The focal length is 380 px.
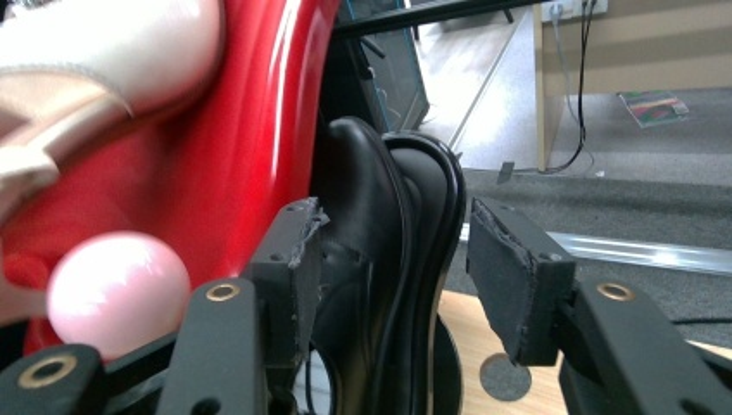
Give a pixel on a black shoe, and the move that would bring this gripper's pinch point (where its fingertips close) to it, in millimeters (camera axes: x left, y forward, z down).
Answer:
(366, 260), offset (8, 138, 29)

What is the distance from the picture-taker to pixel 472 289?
1.224 metres

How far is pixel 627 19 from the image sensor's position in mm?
1088

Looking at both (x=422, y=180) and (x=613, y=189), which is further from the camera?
(x=613, y=189)

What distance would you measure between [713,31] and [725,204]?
53.3cm

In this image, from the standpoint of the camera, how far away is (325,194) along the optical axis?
0.275 metres

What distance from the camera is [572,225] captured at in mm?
1294

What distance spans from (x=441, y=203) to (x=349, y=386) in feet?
0.459

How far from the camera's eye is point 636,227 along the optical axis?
1215mm

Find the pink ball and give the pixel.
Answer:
(116,289)

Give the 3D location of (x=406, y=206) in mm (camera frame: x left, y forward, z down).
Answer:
(-30, 271, 0)

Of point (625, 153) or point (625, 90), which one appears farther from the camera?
point (625, 153)

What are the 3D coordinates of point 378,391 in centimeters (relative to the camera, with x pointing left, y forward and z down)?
(-0.9, 24.2, 12.0)

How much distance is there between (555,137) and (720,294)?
87.4cm

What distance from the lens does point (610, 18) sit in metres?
1.104

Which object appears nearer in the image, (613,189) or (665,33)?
(665,33)

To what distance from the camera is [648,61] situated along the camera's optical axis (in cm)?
113.5

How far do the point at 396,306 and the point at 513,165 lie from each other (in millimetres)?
1526

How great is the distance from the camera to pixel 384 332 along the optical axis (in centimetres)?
25.0
